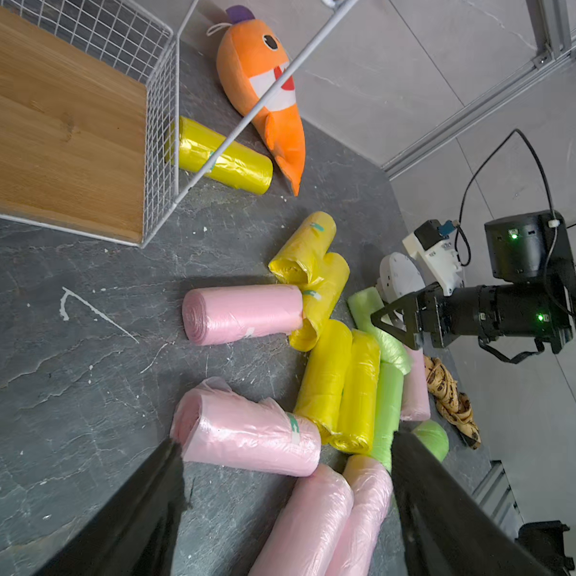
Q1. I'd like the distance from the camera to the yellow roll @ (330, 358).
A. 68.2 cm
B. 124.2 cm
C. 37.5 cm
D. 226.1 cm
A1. C.

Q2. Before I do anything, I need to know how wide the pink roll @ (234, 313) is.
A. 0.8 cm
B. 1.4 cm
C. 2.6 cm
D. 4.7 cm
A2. D.

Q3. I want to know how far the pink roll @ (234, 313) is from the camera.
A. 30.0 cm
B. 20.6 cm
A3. A.

